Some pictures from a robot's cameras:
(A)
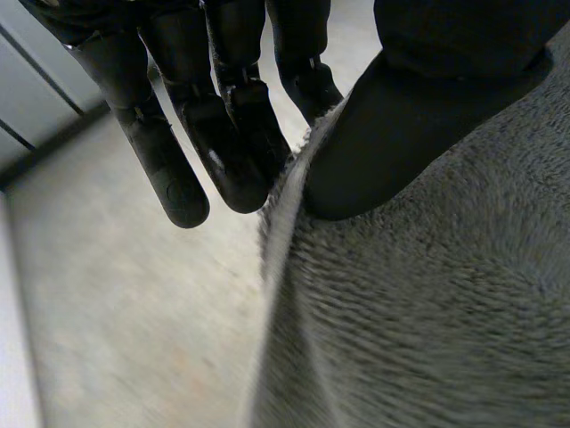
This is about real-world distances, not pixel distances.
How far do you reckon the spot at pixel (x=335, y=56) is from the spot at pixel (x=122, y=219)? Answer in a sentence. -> Going straight from the spot at pixel (x=335, y=56) to the spot at pixel (x=122, y=219) covers 73.4 centimetres.
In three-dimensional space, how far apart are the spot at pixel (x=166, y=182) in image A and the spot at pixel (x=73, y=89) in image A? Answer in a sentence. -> The spot at pixel (x=166, y=182) in image A and the spot at pixel (x=73, y=89) in image A are 127.9 centimetres apart.
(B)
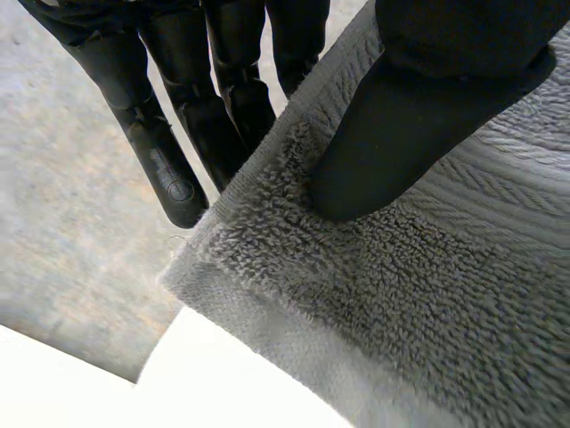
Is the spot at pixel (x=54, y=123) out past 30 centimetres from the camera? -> Yes.
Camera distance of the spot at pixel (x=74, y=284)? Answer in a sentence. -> The depth of the spot at pixel (x=74, y=284) is 49.6 centimetres.
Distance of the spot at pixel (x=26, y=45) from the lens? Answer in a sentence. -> The spot at pixel (x=26, y=45) lies at roughly 43.9 centimetres from the camera.
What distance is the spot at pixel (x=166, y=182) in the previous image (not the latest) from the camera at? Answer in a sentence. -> The distance between the lens and the spot at pixel (x=166, y=182) in the previous image (not the latest) is 12.3 centimetres.
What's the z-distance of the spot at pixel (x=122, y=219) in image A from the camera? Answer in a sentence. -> The estimated depth of the spot at pixel (x=122, y=219) in image A from the camera is 87.0 centimetres.
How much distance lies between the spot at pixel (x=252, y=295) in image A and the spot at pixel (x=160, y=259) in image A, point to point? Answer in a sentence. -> The distance from the spot at pixel (x=252, y=295) in image A to the spot at pixel (x=160, y=259) in image A is 24.5 centimetres.
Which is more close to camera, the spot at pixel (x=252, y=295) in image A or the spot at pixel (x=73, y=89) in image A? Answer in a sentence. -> Of the two, the spot at pixel (x=252, y=295) in image A and the spot at pixel (x=73, y=89) in image A, the one nearest the camera is the spot at pixel (x=252, y=295) in image A.
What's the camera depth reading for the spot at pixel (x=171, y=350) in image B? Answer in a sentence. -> The spot at pixel (x=171, y=350) in image B appears at a camera distance of 47.6 centimetres.
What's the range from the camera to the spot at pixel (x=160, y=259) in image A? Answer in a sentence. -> Judging by eye, the spot at pixel (x=160, y=259) in image A is 76.0 centimetres from the camera.
